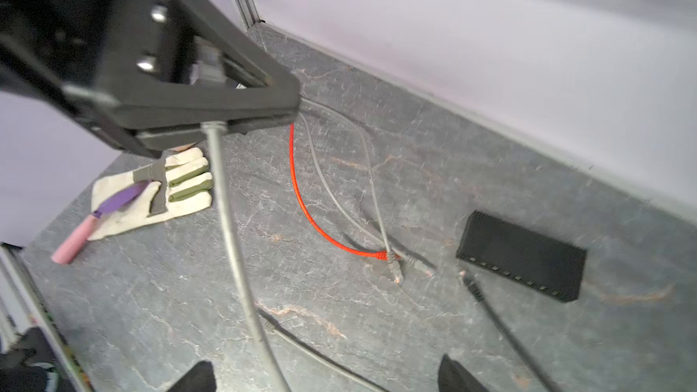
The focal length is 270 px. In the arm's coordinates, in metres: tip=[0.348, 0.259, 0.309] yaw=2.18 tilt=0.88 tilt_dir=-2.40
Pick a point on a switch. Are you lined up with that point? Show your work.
Switch: pixel (521, 258)
Where the gripper would land, going straight down: (358, 353)
Error right in the picture ≈ 0.220 m
Error up in the picture ≈ 0.106 m
Picture right, in the arm's axes = (cos(yaw), sin(yaw)) = (cos(2.18), sin(2.18)) = (-0.572, 0.820)
Picture up, in the arm's axes = (-sin(yaw), cos(yaw)) = (-0.820, -0.572)
Move = error right × picture right + error up × picture up = 0.220 × (-0.572, 0.820) + 0.106 × (-0.820, -0.572) = (-0.213, 0.120) m
Target = tip + move = (0.348, 0.259) + (-0.213, 0.120) = (0.135, 0.379) m
Length of the move = √((-0.213)² + 0.120²) = 0.244 m
Lined up (within 0.02 m)? 0.244 ≥ 0.02, so no
